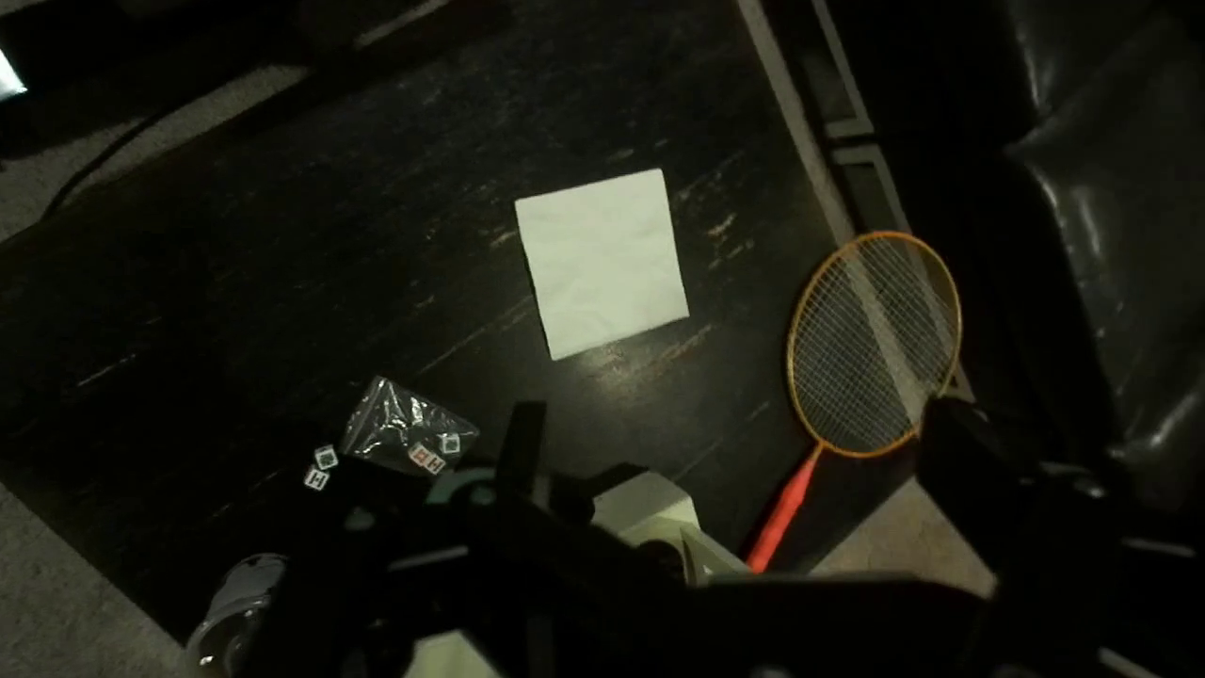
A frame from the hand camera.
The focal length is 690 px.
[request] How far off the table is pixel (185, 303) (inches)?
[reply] 0.0 inches
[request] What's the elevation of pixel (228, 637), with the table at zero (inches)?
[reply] 5.6 inches
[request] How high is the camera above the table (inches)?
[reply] 26.2 inches
